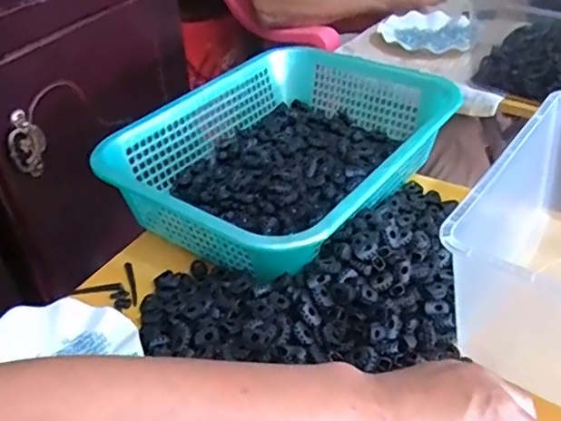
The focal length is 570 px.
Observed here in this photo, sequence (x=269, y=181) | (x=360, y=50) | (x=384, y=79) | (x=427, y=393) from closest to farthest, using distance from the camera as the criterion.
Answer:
(x=427, y=393) → (x=269, y=181) → (x=384, y=79) → (x=360, y=50)

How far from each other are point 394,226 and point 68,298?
0.328 metres

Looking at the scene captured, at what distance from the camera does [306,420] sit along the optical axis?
33.0 centimetres

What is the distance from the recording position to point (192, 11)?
136.5cm

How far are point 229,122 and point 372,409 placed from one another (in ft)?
1.661

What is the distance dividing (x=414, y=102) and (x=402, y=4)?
0.451 metres

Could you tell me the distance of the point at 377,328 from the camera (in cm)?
48.4

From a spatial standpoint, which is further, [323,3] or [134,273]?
[323,3]

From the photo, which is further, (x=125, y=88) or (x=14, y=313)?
(x=125, y=88)

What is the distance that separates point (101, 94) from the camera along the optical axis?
86.7cm

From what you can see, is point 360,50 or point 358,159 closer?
point 358,159

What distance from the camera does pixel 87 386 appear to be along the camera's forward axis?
0.304 metres

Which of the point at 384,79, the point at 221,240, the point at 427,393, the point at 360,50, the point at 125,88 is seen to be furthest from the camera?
the point at 360,50

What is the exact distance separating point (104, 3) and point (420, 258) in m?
0.532

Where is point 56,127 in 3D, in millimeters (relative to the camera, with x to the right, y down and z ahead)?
(-309, -115, 788)

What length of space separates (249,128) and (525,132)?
383mm

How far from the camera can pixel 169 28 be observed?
34.86 inches

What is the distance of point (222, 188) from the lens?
26.00 inches

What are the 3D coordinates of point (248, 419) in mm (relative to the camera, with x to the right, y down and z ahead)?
(-18, 117, 318)

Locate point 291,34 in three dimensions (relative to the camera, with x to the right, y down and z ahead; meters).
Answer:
(0.023, -0.355, 1.146)

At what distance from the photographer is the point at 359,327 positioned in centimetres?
49.2

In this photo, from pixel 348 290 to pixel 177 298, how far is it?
174 millimetres

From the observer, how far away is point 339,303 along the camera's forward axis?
0.496 metres
